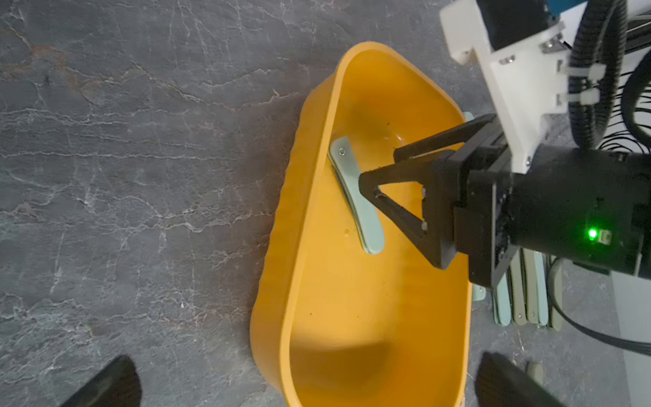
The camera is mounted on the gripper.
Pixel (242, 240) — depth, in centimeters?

About 25.2 cm.

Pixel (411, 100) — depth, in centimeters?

About 31.2 cm.

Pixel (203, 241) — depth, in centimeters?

About 23.4 cm.

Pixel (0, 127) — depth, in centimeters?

About 17.4 cm.

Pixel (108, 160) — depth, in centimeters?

About 20.4 cm.

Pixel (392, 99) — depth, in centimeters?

About 31.3 cm.

